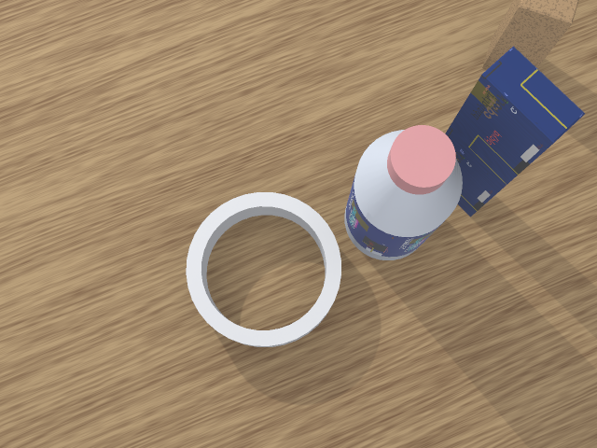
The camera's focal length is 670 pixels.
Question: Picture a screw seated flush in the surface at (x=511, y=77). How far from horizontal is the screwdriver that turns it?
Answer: approximately 90°

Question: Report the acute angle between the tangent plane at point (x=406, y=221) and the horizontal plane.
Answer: approximately 61°

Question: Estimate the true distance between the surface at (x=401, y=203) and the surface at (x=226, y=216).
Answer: approximately 5 inches

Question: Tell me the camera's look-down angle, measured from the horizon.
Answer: approximately 78°

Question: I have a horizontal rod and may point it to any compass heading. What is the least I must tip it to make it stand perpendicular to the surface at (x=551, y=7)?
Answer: approximately 90°

